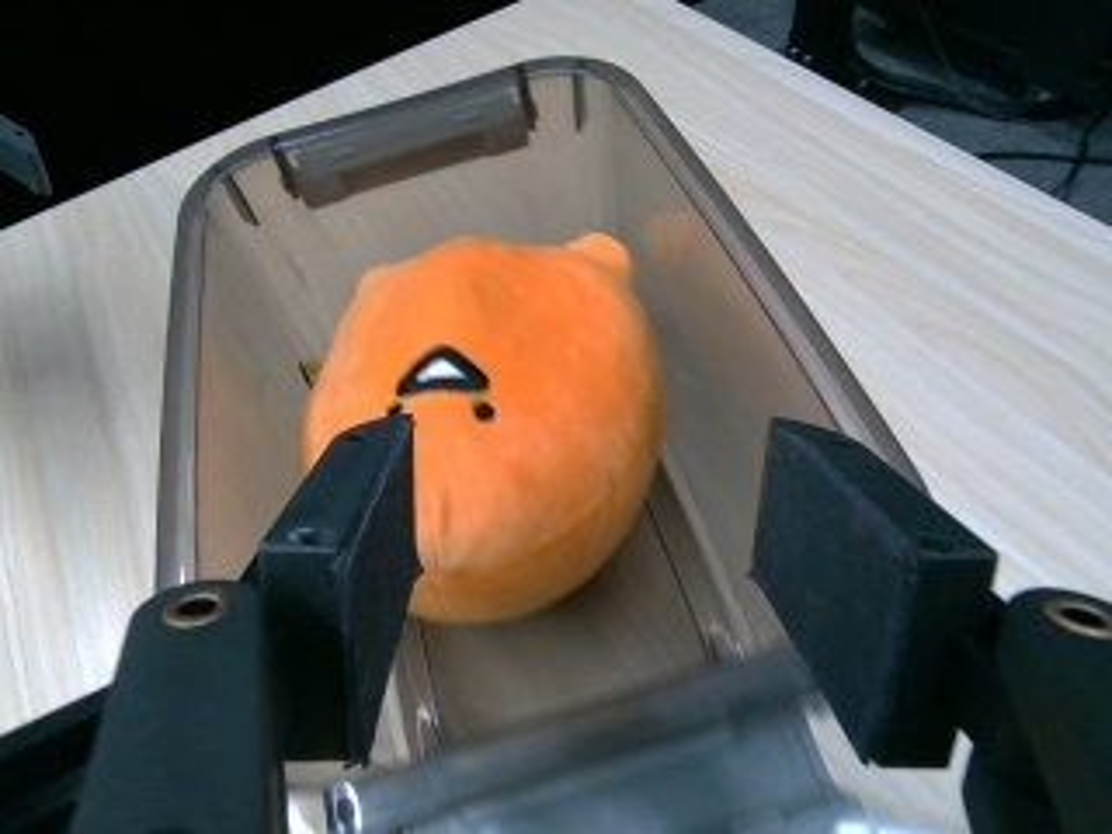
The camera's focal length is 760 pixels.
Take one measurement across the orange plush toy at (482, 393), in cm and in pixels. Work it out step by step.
Physical size ≈ 12.8 cm
Edges: (478, 237), (488, 619)
Size in the image = √((488 - 478)² + (619 - 237)²) = 382 px
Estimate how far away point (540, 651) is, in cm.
27.8
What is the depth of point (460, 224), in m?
0.314
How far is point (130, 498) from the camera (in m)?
0.351
